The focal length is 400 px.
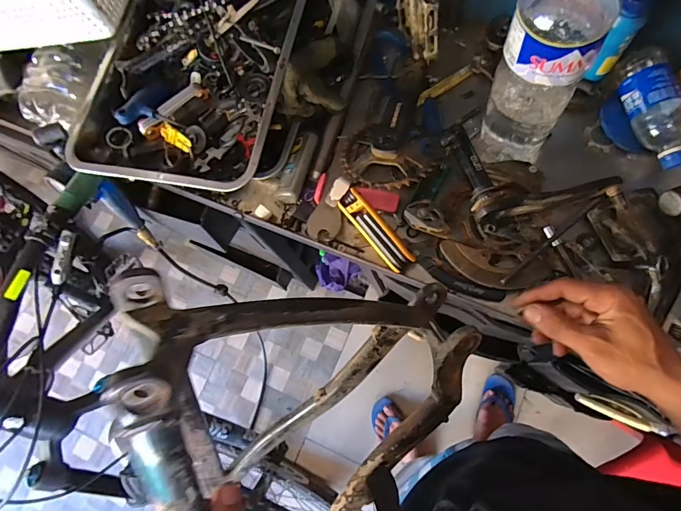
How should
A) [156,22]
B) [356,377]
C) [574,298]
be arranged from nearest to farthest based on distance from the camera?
[574,298]
[356,377]
[156,22]

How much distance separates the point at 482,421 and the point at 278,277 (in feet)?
2.456

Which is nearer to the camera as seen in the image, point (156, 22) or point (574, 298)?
point (574, 298)

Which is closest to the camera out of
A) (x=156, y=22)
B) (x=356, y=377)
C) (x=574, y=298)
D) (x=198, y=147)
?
(x=574, y=298)

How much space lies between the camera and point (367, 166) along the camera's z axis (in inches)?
22.84

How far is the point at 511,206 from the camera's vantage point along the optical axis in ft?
1.611

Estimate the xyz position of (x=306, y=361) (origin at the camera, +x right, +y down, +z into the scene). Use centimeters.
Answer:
(-10.8, 35.5, 137.9)

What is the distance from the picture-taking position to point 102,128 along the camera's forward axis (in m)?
0.631

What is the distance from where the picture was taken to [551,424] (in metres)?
1.159

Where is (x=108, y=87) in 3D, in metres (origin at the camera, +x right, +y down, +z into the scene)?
(-0.338, -0.247, 0.636)

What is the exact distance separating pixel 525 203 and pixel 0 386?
762 millimetres

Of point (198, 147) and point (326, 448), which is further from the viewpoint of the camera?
point (326, 448)

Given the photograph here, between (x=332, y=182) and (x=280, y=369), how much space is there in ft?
3.142

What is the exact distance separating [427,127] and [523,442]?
1.496ft

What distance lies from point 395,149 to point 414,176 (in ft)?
0.144

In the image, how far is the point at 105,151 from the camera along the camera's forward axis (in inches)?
25.21

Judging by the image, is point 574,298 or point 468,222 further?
point 468,222

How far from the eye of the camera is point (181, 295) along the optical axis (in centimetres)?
150.4

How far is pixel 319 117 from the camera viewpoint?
1.935 ft

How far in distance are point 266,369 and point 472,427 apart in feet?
2.278

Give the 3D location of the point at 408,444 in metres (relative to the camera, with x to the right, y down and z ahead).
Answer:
(0.063, 0.173, 0.367)

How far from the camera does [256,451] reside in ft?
1.689

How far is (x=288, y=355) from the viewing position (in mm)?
1392
